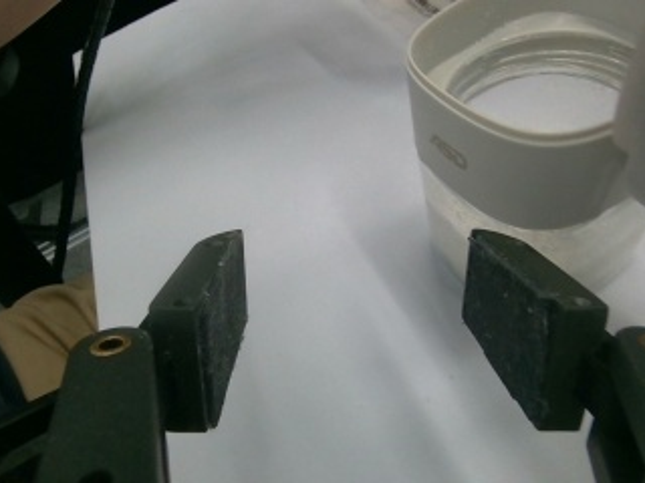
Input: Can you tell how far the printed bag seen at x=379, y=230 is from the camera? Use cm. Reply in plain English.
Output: I don't see a printed bag.
Input: What's the camera's distance to the point at x=641, y=278? Use cm. Reply in plain English.
Output: The range from the camera to the point at x=641, y=278 is 17.8 centimetres.
Input: For the jar seen at x=523, y=170 and the point at x=180, y=405, which is farther from the camera? Reply in plain English.
Output: Between the jar seen at x=523, y=170 and the point at x=180, y=405, the object deeper in the scene is the jar seen at x=523, y=170.
Input: Which is the far one, the point at x=631, y=61 or the point at x=474, y=33? Reply in plain English.
Output: In this photo, of the point at x=631, y=61 and the point at x=474, y=33, the more distant one is the point at x=474, y=33.
